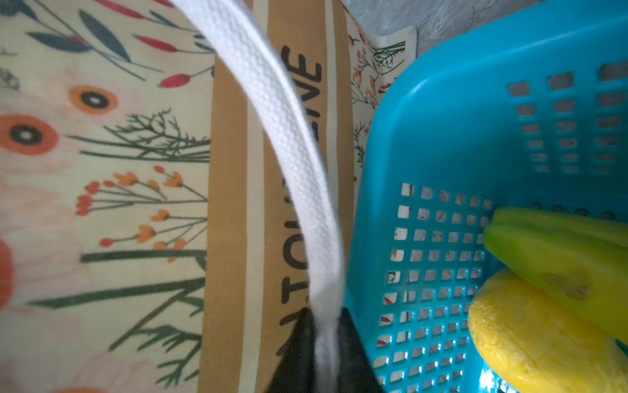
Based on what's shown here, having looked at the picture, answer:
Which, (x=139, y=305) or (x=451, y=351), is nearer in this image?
(x=139, y=305)

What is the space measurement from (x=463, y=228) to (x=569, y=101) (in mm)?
73

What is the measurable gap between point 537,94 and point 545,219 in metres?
0.06

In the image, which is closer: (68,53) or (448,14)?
(68,53)

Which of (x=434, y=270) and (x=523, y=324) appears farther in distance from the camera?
(x=434, y=270)

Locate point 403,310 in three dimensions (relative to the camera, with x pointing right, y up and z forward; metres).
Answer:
(0.043, -0.059, 0.118)

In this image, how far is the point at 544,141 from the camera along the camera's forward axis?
100mm

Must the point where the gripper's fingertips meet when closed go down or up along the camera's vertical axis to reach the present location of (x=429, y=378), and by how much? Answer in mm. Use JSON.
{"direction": "down", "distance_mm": 52}

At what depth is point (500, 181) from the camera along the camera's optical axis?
0.430 ft

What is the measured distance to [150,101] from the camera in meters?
0.08

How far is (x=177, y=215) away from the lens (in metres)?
0.09

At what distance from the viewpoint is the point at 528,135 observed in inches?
3.91

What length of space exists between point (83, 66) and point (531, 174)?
0.664 feet

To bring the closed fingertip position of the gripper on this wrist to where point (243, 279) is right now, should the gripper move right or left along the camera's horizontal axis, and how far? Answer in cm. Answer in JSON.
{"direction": "left", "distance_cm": 3.5}

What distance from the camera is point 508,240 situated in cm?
10.1

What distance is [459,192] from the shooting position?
0.13 m

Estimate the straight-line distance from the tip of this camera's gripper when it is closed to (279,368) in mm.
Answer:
34

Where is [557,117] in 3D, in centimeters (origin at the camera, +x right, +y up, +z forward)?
(9.1, 2.8, 8.6)

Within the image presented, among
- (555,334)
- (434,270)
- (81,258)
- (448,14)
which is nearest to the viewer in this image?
(81,258)

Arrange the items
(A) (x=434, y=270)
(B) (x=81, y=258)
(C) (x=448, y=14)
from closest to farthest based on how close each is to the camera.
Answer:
(B) (x=81, y=258)
(A) (x=434, y=270)
(C) (x=448, y=14)

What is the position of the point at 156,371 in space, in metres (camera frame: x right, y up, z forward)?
(-0.062, -0.062, 0.082)

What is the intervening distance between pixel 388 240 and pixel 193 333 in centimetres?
9.2

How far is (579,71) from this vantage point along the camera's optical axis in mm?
67

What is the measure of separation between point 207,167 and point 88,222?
0.04 meters

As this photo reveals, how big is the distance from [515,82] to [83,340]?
0.16 m

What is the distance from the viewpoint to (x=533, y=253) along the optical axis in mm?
92

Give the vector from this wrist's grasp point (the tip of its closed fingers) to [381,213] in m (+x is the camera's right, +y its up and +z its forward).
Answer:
(0.029, 0.042, 0.011)
